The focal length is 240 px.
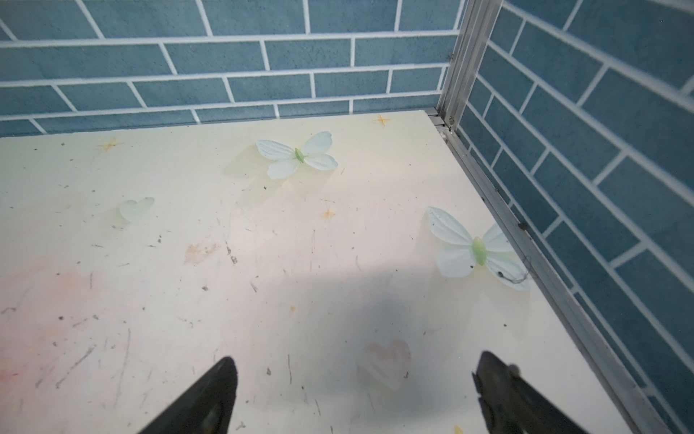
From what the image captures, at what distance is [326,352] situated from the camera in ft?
0.62

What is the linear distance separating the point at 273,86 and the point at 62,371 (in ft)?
1.20

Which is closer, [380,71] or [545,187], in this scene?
[545,187]

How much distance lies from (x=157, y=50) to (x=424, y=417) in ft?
1.60

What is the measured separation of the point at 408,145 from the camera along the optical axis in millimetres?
351

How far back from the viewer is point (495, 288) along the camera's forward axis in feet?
0.74

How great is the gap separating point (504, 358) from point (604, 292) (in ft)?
0.45

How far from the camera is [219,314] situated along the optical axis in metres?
0.20

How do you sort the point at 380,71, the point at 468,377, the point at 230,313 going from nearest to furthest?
the point at 468,377
the point at 230,313
the point at 380,71

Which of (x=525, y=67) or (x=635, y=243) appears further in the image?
(x=525, y=67)

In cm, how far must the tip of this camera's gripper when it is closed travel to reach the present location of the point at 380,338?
10.9

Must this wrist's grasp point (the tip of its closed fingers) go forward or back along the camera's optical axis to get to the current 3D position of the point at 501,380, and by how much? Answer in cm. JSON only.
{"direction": "back", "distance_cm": 1.7}

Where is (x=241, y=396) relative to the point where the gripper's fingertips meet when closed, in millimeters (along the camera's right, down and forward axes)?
(-76, 60, 74)

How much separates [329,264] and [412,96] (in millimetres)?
316

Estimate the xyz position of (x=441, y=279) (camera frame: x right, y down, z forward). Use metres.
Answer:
(0.085, 0.047, 0.229)

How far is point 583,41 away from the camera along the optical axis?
0.24 meters

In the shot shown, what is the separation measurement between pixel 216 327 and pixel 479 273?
0.24m

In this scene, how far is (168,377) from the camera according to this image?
0.574 ft

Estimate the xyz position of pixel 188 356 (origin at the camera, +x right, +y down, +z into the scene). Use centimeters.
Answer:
(-12.2, 9.2, 18.3)

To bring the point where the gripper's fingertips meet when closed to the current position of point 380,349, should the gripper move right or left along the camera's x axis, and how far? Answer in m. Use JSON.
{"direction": "right", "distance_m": 0.023}

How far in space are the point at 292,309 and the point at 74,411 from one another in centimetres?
15.0

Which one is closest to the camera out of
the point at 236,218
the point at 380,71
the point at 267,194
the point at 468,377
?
the point at 468,377

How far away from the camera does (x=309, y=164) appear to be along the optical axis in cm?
32.2

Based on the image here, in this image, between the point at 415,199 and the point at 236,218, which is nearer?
the point at 236,218

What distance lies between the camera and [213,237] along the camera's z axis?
0.817 ft

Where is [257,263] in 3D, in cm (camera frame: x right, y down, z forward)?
(-8.8, 3.5, 23.2)

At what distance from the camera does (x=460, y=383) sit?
179 millimetres
